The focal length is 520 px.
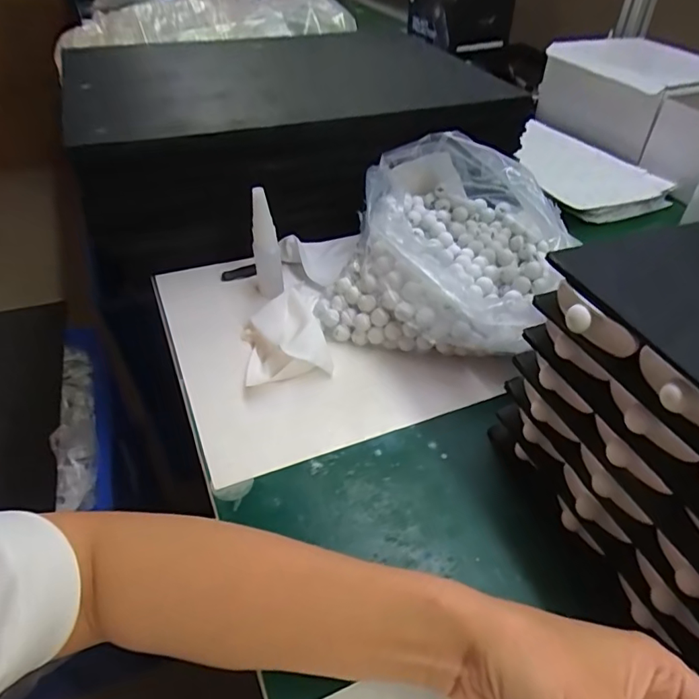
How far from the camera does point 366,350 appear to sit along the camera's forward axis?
471mm

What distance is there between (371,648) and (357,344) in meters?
0.276

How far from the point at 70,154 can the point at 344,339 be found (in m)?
0.293

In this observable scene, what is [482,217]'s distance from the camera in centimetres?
56.9

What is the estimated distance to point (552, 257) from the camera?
0.297 metres

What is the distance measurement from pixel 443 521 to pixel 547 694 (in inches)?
6.07

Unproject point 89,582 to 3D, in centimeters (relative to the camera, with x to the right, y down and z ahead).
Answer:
(-13.8, 12.4, 27.2)

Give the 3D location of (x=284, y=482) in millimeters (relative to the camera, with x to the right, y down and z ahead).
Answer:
(-46, 95, 368)

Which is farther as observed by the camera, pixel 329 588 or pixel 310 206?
pixel 310 206

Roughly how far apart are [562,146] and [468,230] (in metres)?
0.377

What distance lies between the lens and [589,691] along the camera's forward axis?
0.190 m

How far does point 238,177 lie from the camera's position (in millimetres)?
502

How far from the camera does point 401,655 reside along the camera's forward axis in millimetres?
236

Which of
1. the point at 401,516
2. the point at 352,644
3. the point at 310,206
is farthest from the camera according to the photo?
the point at 310,206

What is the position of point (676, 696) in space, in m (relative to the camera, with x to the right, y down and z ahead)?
(0.134, 0.142, 0.204)

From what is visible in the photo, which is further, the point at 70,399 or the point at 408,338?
the point at 70,399

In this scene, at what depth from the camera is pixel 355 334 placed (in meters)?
0.470

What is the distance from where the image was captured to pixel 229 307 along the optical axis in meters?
0.504

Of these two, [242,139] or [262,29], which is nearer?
[242,139]

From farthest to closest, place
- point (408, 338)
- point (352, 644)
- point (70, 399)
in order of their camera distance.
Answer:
point (70, 399) → point (408, 338) → point (352, 644)

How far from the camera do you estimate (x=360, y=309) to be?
46.6cm

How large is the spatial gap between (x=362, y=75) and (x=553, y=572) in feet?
2.836

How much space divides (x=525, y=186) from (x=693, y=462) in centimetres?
28.3
